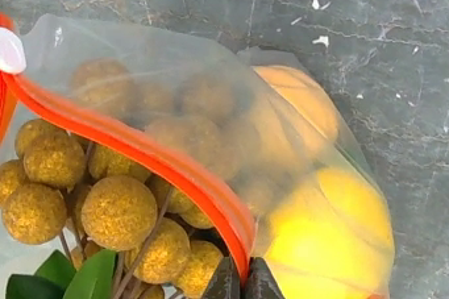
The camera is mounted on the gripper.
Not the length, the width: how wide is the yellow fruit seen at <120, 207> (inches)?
1.0 inches
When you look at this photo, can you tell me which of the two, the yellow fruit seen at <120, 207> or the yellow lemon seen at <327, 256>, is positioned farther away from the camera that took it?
the yellow lemon
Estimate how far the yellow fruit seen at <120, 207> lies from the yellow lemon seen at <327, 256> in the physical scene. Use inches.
4.6 inches
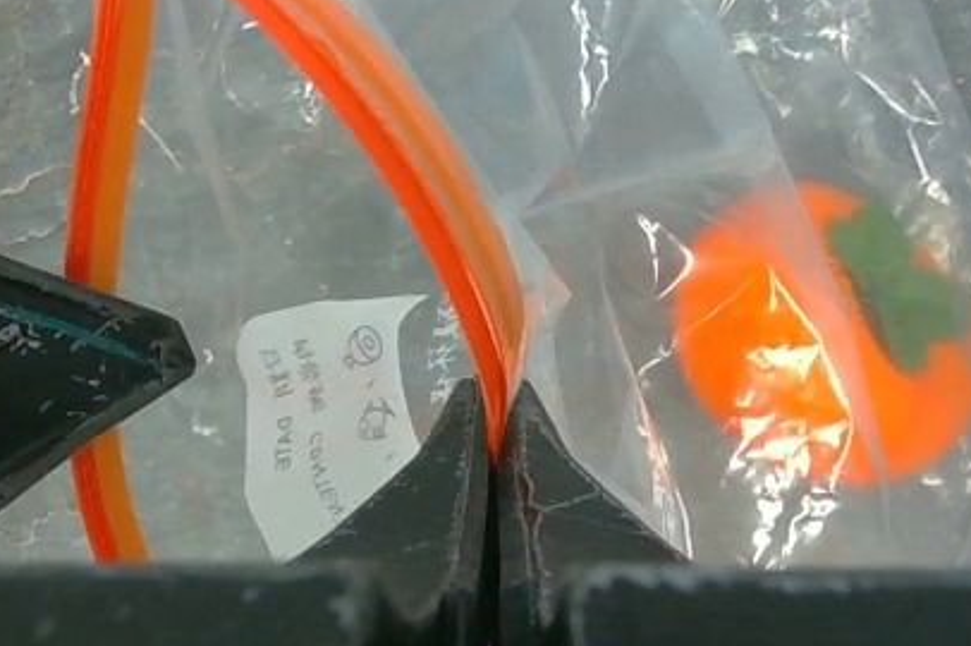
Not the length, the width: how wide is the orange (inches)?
3.8 inches
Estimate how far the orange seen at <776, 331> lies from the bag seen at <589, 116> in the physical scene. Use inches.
3.7 inches
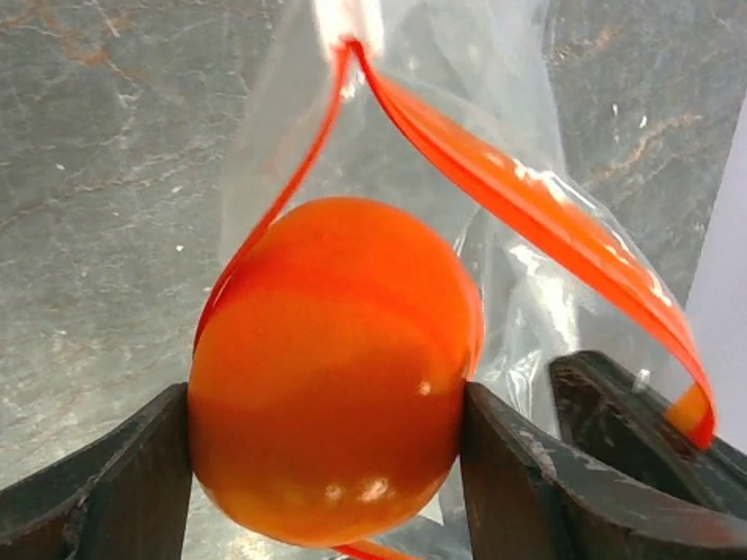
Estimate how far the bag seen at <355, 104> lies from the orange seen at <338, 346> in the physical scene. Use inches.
9.2 inches
